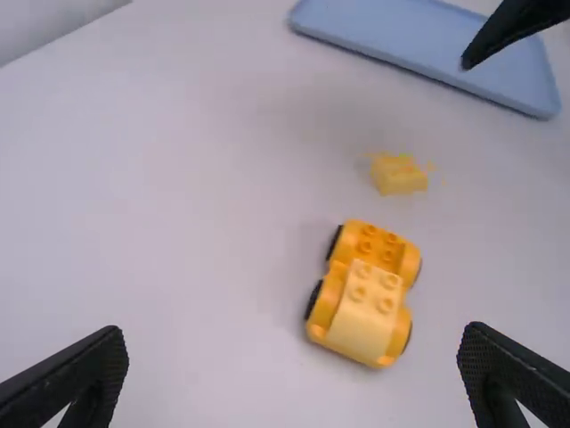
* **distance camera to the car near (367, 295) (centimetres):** 19.6
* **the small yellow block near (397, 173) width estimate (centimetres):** 5.0
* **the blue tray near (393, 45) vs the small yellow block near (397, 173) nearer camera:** small yellow block
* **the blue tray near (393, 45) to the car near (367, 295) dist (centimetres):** 41.9
